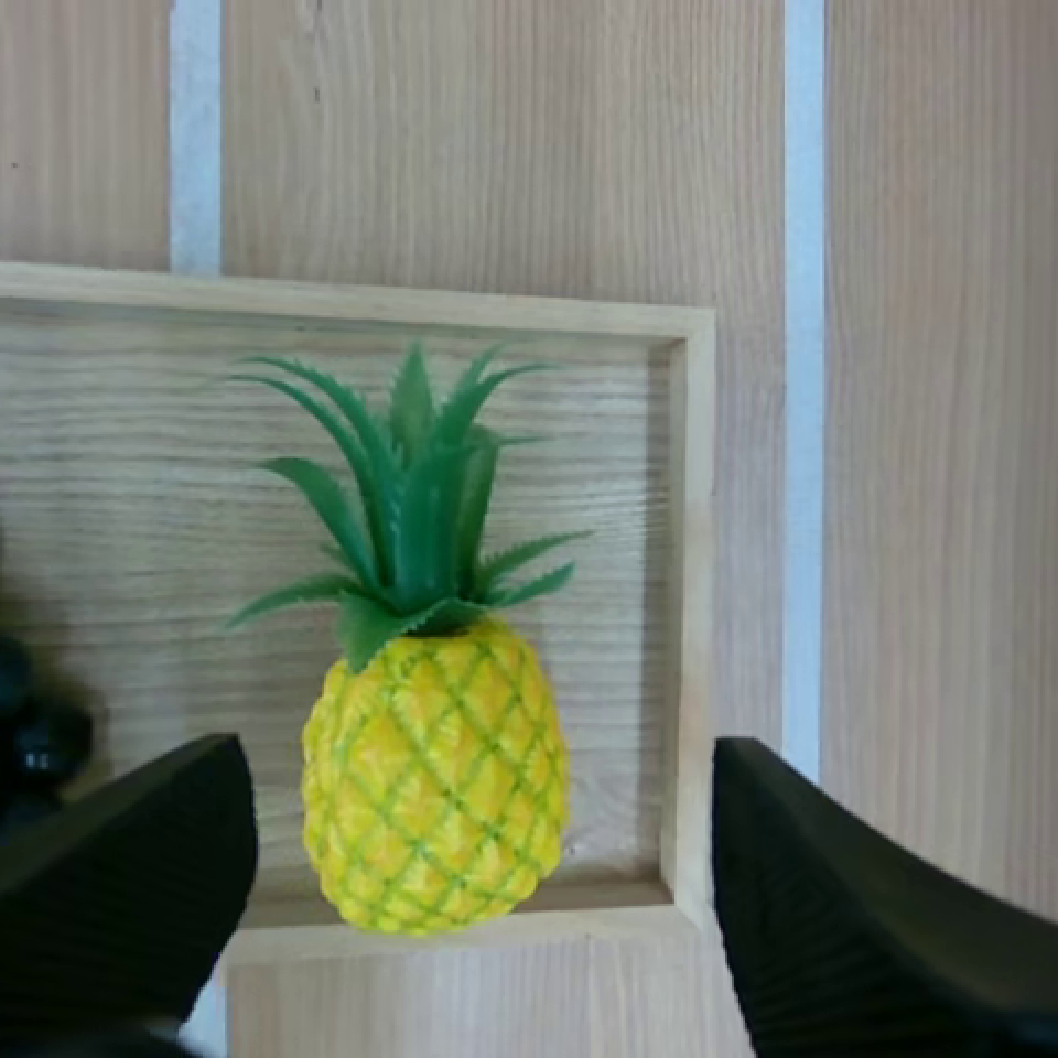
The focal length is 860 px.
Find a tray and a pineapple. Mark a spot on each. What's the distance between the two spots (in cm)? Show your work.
Tray: pixel (60, 419), depth ≈ 20.5 cm
Pineapple: pixel (433, 739), depth ≈ 16.7 cm
Difference in the image plane ≈ 11.8 cm
Depth difference = 20.5 - 16.7 = 3.8 cm
Distance = √(difference in the image plane² + depth difference²) = √(11.8² + 3.8²) = 12.4 cm
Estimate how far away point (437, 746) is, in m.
0.17
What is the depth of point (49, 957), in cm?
7.5
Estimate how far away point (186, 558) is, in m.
0.21
